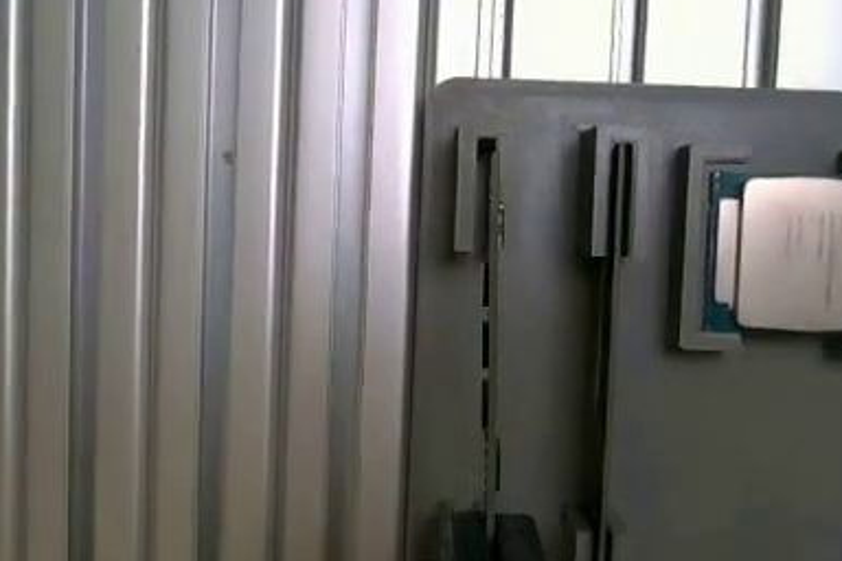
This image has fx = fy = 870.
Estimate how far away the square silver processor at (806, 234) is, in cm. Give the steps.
Actual span ≈ 4.2 cm
Endpoints: (806, 178), (806, 331)
Span in the image = 331 - 178 = 153 px
Depth = focal length · actual span / span in the image = 870 · 4.2 / 153 = 23.9 cm
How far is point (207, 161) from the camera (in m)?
0.259
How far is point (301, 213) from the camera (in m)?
0.258
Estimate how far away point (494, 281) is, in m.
0.248
